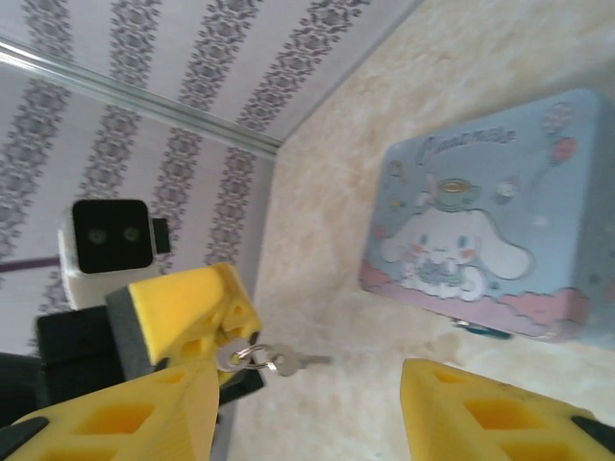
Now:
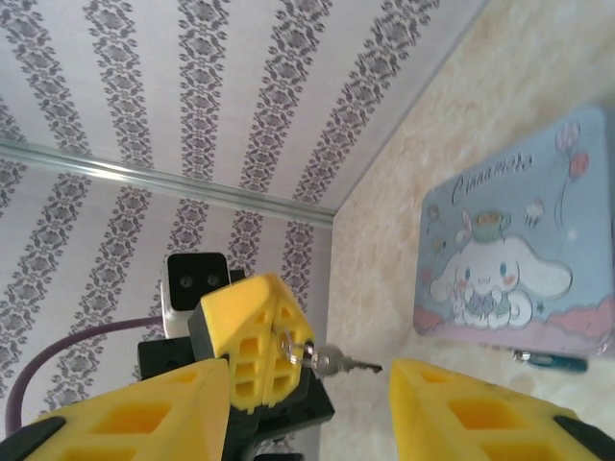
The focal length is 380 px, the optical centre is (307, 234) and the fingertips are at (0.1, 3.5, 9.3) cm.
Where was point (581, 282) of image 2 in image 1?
[540, 271]
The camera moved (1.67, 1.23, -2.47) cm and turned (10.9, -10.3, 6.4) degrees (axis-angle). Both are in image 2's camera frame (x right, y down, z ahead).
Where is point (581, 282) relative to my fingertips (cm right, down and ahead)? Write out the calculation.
In image 1: (540, 271)
Lens distortion: small
Corrected for the turn = (540, 271) rotated by (-10.9, 10.3, -6.4) degrees = (665, 322)
Shift in x = 665 - 581 = 84 px
Pixels from centre = 665 - 307 = 358 px
Depth = (focal length · move right - pixels from centre · move ahead) / shift = (380 · 1.67 - 358 · (-2.47)) / 84 = (634.6 - (-884.26)) / 84 = 1518.86 / 84 = 18.1 cm
Right of the camera ≈ 13.3 cm
Down from the camera ≈ 2.3 cm
Offset = (right, down, depth) - fingertips = (13.3, 2.3, 18.1) - (0.1, 3.5, 9.3) = (13.2, -1.2, 8.8) cm
Between the fingers? no
